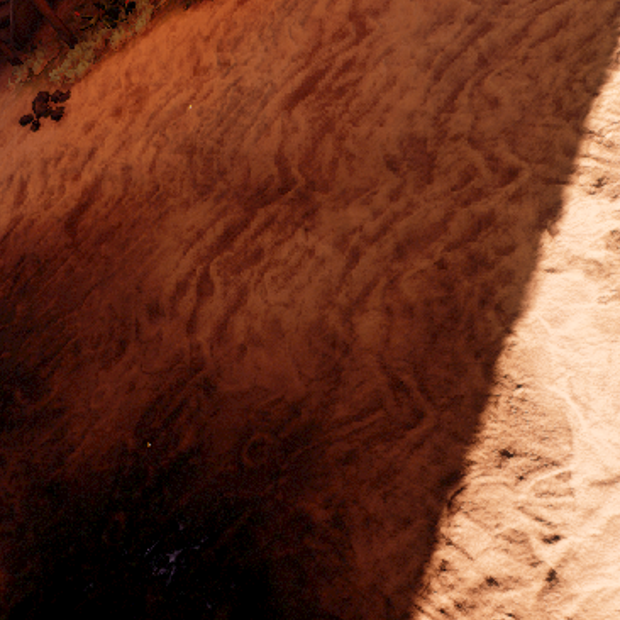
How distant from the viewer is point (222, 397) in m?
3.05

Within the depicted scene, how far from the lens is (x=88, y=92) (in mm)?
6471

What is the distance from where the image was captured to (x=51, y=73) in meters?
7.12

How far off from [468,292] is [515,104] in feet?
4.09

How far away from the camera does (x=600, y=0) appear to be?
3483mm

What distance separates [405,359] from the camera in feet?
8.84

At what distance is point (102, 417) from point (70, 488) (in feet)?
1.63

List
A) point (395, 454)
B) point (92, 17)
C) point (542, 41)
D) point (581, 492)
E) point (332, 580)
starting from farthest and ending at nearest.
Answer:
1. point (92, 17)
2. point (542, 41)
3. point (395, 454)
4. point (332, 580)
5. point (581, 492)

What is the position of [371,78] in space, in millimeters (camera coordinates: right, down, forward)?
(391, -1516, 4046)

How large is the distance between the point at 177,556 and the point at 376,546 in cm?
108

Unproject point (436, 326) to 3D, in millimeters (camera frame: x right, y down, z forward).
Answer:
(600, 101, 2721)

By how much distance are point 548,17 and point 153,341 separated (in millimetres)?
3022

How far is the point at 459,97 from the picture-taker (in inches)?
140

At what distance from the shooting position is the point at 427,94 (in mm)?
3729

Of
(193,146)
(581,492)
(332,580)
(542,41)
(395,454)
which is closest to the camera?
(581,492)

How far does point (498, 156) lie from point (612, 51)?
2.46ft

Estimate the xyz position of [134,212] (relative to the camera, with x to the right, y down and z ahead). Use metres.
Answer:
(-1.47, -0.78, 4.58)

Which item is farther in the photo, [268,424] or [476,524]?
[268,424]

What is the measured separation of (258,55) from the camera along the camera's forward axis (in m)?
5.01

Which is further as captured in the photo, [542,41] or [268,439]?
[542,41]

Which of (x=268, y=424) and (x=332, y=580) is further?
(x=268, y=424)

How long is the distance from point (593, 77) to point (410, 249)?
125 centimetres

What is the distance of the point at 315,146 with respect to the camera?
3.97 meters
